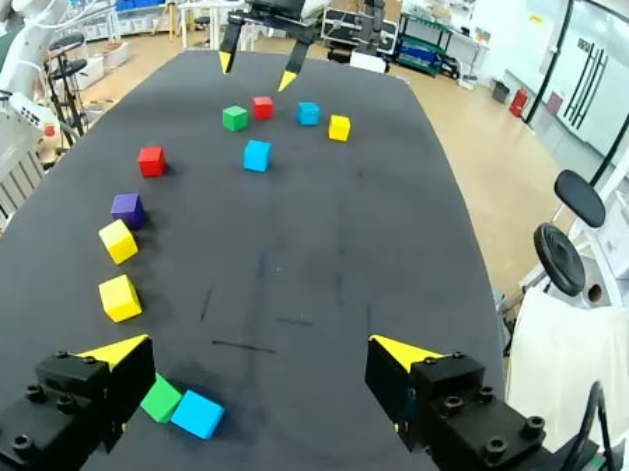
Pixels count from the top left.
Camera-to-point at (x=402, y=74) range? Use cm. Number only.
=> 310.7
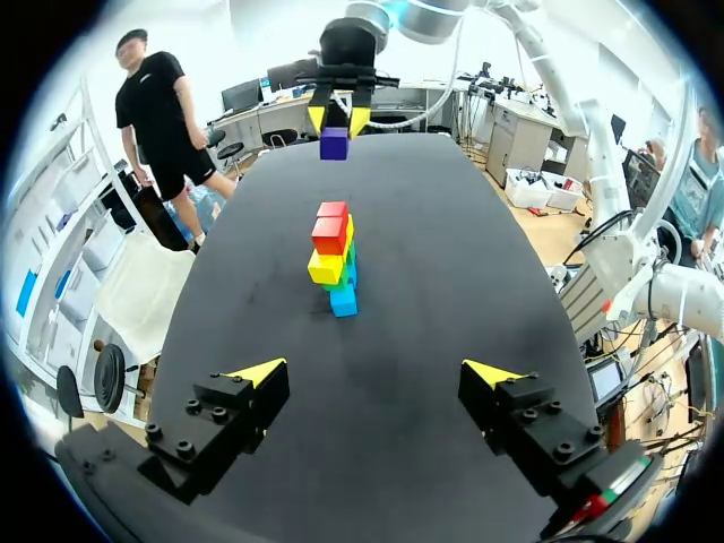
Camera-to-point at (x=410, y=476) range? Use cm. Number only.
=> 18.5
